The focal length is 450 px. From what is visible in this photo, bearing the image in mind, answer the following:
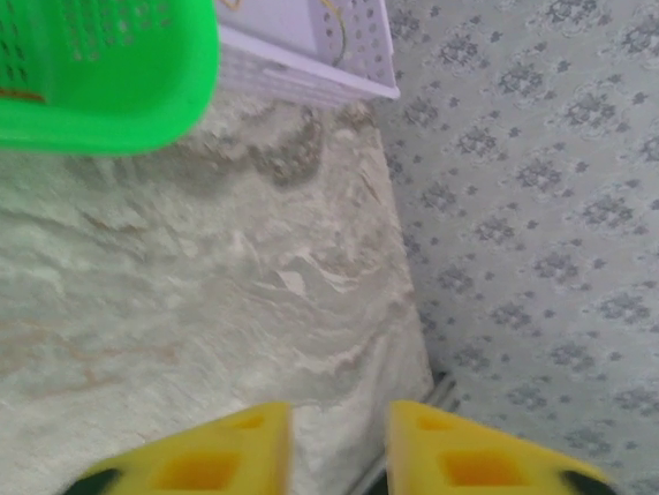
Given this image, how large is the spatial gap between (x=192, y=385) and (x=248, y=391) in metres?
0.051

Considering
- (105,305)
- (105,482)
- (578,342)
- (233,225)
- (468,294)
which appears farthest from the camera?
(468,294)

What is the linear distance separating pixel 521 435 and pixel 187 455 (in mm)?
656

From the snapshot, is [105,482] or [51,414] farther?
[51,414]

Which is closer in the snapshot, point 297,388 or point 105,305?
point 105,305

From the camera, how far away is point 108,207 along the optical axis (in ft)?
0.874

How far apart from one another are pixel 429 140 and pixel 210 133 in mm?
354

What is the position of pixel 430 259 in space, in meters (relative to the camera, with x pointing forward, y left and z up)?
(0.640, -0.143, -0.016)

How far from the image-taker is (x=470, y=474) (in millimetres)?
71

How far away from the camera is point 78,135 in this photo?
0.159m

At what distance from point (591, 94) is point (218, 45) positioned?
45.1 centimetres

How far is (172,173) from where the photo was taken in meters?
0.306

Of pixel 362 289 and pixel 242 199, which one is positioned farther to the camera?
pixel 362 289

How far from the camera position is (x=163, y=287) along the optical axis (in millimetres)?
288

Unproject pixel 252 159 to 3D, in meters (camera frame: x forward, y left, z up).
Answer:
(0.373, 0.063, 0.072)

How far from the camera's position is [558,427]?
0.585m

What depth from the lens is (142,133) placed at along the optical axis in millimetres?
181

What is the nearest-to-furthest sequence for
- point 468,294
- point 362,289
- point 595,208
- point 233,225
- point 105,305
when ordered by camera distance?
point 105,305
point 233,225
point 362,289
point 595,208
point 468,294

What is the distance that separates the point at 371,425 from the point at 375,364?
0.062m

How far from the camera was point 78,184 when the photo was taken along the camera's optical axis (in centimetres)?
25.4

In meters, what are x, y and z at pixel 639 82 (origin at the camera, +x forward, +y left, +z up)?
(0.475, -0.330, 0.175)

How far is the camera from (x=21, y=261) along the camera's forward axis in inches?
8.83

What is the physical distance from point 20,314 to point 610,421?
62.7 centimetres
